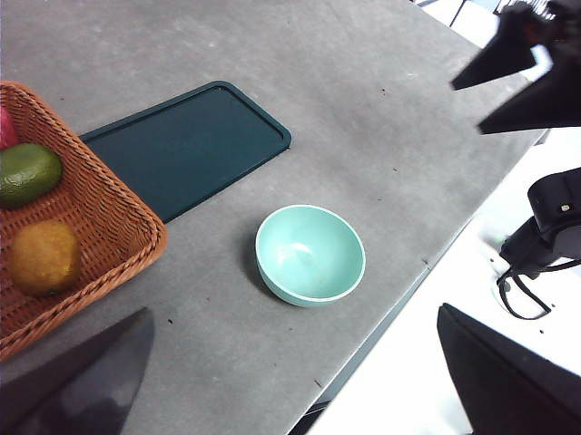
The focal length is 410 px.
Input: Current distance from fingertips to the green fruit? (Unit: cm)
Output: 39.6 cm
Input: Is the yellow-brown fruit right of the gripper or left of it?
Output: Left
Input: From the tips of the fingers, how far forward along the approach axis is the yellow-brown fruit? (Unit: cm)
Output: 22.2 cm
